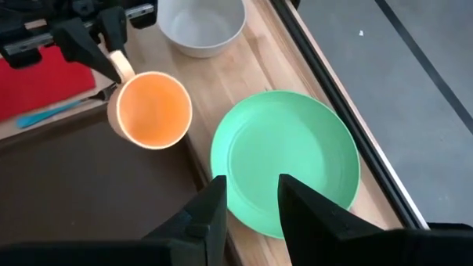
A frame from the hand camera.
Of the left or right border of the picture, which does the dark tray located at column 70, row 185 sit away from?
Right.
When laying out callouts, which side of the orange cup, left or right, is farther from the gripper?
Left.
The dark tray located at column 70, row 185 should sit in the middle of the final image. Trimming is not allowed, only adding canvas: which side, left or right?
Left.
